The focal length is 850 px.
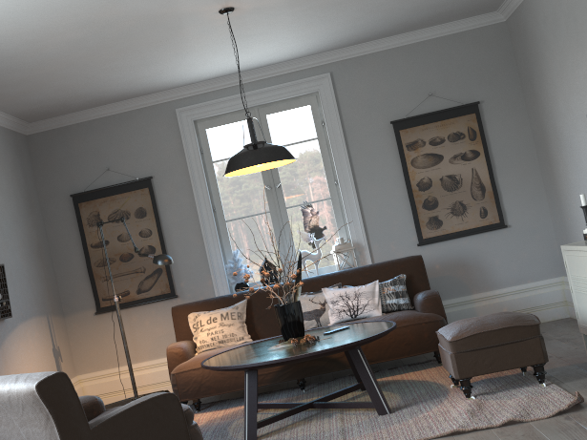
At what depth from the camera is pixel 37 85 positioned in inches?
252

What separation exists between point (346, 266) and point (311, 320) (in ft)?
2.86

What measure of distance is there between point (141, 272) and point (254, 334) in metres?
1.34

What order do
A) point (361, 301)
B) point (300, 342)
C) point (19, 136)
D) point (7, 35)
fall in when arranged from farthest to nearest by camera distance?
point (19, 136) → point (361, 301) → point (300, 342) → point (7, 35)

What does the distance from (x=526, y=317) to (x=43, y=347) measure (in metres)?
3.97

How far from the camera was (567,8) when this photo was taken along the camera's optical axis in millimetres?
6073

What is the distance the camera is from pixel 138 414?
13.0 ft

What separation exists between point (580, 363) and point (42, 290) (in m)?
4.39

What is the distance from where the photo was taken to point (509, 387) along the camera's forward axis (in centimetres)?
521

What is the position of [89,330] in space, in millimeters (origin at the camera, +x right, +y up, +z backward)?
(-1893, -1028, -7713)

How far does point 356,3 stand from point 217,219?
2472mm

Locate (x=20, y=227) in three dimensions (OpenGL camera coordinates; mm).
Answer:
(-2327, -64, -7060)

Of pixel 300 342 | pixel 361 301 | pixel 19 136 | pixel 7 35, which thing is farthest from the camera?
pixel 19 136

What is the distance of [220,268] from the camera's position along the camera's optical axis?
7.67 m

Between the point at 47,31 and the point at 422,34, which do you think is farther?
the point at 422,34

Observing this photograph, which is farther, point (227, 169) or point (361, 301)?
point (361, 301)

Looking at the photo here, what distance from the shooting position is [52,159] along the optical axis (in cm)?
775

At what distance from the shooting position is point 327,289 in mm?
6820

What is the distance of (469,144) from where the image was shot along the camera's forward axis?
25.0 ft

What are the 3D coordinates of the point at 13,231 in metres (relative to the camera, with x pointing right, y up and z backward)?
(-2.32, -0.09, -6.88)

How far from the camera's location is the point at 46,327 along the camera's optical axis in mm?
7157

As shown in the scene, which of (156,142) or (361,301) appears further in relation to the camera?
(156,142)

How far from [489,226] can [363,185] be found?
1151 mm
